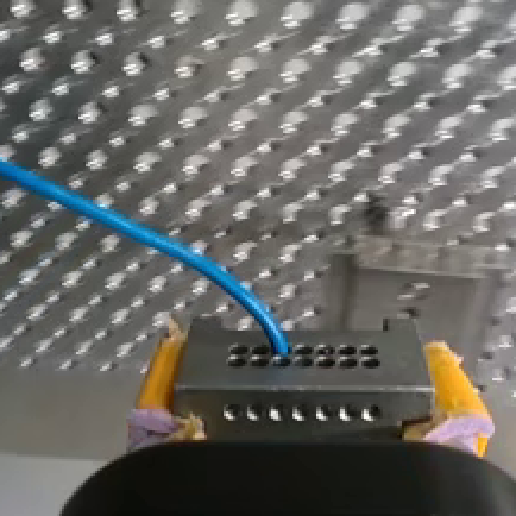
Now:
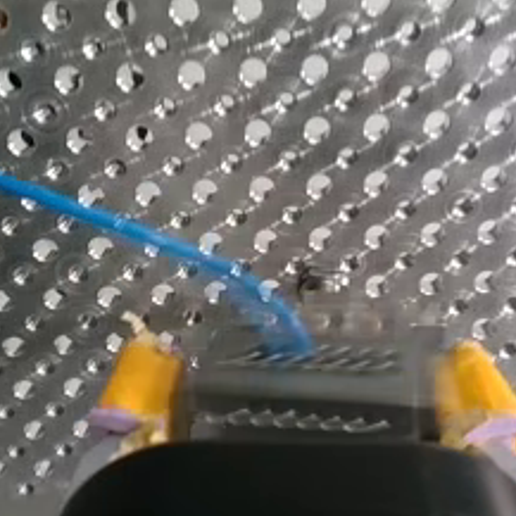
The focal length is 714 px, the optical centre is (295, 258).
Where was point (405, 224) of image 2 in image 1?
[469, 166]
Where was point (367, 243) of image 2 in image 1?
[431, 181]
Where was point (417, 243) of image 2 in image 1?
[478, 184]
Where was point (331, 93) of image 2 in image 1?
[420, 41]
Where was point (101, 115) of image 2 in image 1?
[208, 43]
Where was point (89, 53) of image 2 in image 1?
out of view
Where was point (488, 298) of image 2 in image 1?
out of view
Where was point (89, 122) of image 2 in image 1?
[196, 49]
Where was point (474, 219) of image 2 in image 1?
out of view
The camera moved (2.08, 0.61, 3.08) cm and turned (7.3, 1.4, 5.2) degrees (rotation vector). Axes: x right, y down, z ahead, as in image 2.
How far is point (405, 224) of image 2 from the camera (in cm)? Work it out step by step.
In image 1: (469, 166)
Lens distortion: small
With the camera's turn undone = (469, 166) rotated by (-7.3, -1.4, -5.2) degrees = (444, 243)
Disparity in x = 444 - 405 = 39 px
Pixels from centre = 444 - 295 = 149 px
Depth = (focal length * move right - pixels from centre * move ahead) / disparity = (714 * 2.08 - 149 * 3.08) / 39 = (1485.12 - 458.92) / 39 = 1026.2 / 39 = 26.3 cm
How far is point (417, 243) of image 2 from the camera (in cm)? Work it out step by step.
In image 1: (478, 184)
Lens distortion: small
With the camera's turn undone = (478, 184) rotated by (-7.3, -1.4, -5.2) degrees = (455, 260)
Disparity in x = 455 - 417 = 38 px
Pixels from centre = 455 - 295 = 160 px
Depth = (focal length * move right - pixels from centre * move ahead) / disparity = (714 * 2.08 - 160 * 3.08) / 38 = (1485.12 - 492.8) / 38 = 992.32 / 38 = 26.1 cm
